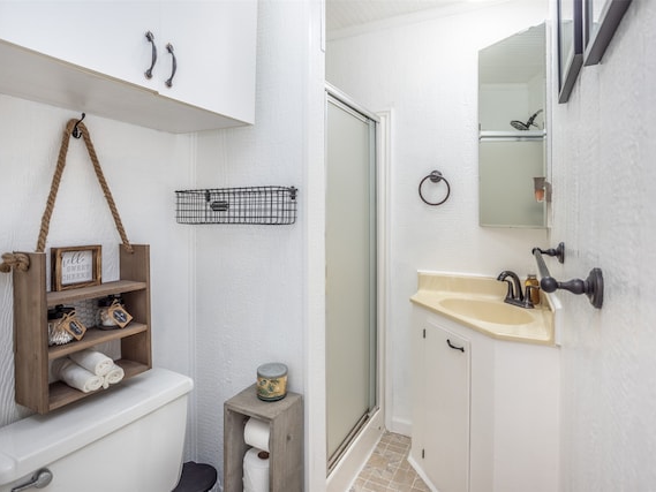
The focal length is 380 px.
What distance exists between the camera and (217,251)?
1.43 meters

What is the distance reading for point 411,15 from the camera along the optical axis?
2072 mm

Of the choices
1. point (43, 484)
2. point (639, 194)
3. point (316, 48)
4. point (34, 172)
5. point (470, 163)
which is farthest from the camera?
point (470, 163)

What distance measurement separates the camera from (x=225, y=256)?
141cm

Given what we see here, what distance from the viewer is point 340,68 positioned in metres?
2.31

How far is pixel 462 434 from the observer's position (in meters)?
1.51

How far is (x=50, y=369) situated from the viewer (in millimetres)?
1130

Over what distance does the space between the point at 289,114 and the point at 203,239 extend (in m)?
0.57

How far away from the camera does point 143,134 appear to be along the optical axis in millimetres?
1336

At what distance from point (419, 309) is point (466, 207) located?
2.04 feet

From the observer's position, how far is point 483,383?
1.40 metres

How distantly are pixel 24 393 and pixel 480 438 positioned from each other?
1.47 m

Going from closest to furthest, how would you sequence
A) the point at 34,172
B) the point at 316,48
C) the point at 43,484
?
the point at 43,484 → the point at 34,172 → the point at 316,48

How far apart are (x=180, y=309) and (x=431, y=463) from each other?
131 centimetres

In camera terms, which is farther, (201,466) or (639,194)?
(201,466)

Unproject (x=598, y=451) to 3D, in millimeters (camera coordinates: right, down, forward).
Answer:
(418, 317, 567)

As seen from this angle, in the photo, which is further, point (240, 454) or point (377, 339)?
point (377, 339)

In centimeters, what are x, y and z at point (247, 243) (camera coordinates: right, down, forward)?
(-29, -1, 136)

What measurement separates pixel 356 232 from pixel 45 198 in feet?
4.18

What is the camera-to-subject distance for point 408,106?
2123 mm

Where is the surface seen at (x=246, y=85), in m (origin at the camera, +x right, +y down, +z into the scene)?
(-0.26, -0.52, 1.24)

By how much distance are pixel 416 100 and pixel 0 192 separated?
6.10 feet
